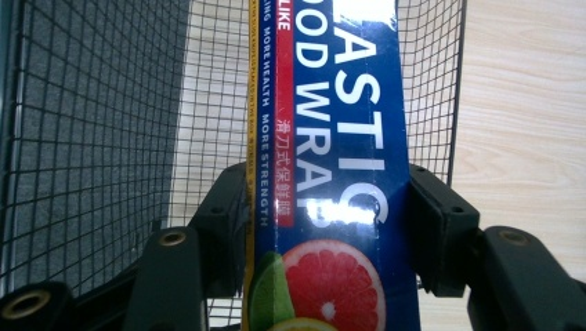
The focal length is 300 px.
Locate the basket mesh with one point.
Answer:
(104, 138)

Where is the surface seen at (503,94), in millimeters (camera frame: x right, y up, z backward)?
(270, 92, -381)

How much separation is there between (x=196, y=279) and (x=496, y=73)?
0.448 meters

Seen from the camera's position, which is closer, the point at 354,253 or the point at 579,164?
the point at 354,253

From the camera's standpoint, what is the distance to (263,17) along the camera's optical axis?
0.306 feet

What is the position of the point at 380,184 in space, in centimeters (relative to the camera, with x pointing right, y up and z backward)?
(2.5, -0.5, -8.7)

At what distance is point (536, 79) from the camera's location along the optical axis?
1.266 ft

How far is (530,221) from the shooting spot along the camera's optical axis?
0.391 meters

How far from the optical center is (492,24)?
14.84 inches

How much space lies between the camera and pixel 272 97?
86 millimetres

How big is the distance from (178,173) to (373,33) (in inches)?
11.55

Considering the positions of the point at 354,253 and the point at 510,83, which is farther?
the point at 510,83

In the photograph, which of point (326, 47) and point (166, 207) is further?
point (166, 207)

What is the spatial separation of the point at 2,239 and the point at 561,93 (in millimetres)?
556

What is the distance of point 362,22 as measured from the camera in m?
0.097

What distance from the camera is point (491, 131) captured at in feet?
1.251

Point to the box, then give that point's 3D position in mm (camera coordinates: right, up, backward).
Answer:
(332, 171), at (11, -2, -84)

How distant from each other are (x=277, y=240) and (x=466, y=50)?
1.329 feet

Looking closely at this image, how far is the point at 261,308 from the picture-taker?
0.246ft
